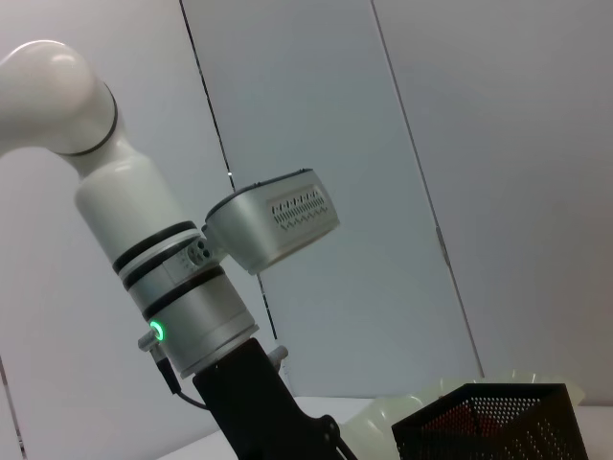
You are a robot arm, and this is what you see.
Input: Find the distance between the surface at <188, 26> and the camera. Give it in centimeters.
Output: 102.2 centimeters.
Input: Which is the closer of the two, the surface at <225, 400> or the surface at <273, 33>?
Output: The surface at <225, 400>.
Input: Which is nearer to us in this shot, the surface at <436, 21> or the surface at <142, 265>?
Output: The surface at <142, 265>.
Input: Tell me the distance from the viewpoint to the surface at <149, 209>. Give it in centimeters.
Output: 40.7 centimeters.
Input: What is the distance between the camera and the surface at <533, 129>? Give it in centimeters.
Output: 57.7 centimeters.
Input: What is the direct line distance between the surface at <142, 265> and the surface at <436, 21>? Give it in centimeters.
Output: 43.1 centimeters.
